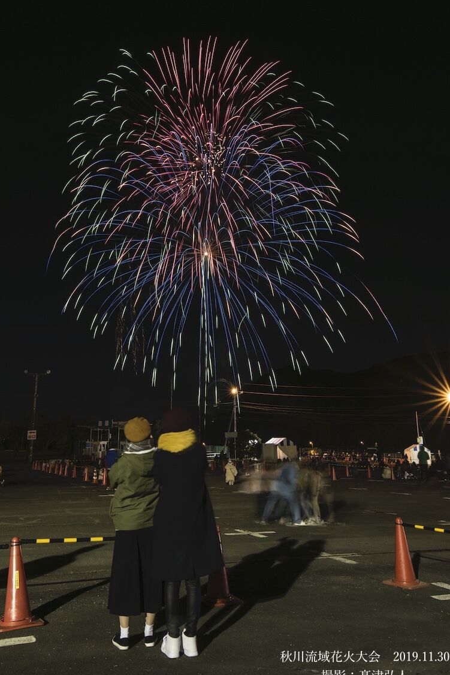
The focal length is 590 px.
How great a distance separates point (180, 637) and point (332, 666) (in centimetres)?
127

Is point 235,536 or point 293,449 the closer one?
point 235,536

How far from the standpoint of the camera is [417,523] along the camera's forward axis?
1373cm

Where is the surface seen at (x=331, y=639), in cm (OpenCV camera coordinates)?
(98, 277, 544)

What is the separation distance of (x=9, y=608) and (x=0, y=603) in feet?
3.41

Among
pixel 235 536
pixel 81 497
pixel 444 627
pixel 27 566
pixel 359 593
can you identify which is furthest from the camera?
pixel 81 497

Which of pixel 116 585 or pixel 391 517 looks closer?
pixel 116 585

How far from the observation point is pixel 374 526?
13369mm

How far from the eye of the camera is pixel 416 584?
7531 millimetres

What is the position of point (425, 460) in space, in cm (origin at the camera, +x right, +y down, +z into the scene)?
(1029, 630, 3048)

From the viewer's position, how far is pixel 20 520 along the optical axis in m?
14.4

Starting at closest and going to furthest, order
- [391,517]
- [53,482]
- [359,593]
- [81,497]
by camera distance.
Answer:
[359,593]
[391,517]
[81,497]
[53,482]

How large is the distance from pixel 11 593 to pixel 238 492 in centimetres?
1733

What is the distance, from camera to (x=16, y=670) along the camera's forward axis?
4731 mm

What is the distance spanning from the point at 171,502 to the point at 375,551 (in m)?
6.51

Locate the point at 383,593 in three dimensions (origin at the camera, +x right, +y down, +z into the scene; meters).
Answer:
(1.92, 3.10, 7.18)

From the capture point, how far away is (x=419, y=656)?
16.5ft

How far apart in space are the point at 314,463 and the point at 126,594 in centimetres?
911

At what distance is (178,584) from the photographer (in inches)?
187

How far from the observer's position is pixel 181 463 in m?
4.92

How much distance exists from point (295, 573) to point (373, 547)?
281 centimetres

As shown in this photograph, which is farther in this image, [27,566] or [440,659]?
[27,566]

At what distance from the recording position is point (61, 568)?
8.85 m
